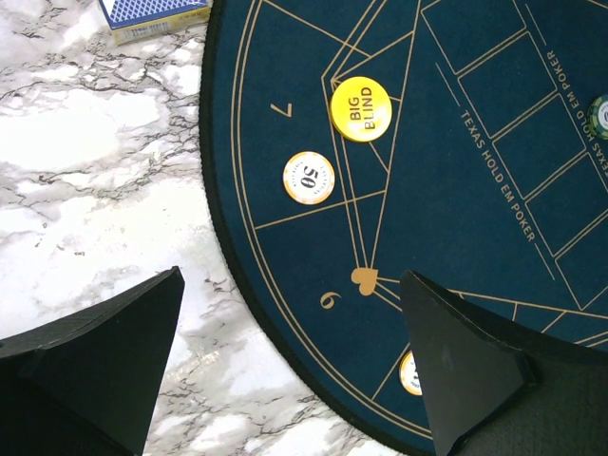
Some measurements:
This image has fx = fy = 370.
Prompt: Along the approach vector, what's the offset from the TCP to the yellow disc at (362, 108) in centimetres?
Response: roughly 18.0 centimeters

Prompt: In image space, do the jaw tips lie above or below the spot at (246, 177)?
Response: below

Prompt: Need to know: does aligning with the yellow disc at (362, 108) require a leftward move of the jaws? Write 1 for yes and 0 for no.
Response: 0

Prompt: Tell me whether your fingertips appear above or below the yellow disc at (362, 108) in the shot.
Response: below

